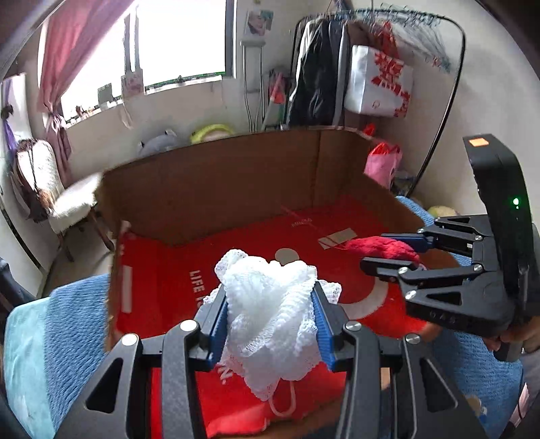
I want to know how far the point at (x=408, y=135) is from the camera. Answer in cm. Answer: Its depth is about 81.1 cm.
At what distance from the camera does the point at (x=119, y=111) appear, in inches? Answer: 40.7 in.
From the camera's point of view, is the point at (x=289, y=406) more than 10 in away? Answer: no
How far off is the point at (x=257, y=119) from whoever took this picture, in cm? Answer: Estimated at 149.2 cm.
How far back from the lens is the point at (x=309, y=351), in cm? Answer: 8.6 cm, roughly.
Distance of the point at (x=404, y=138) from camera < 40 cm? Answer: no
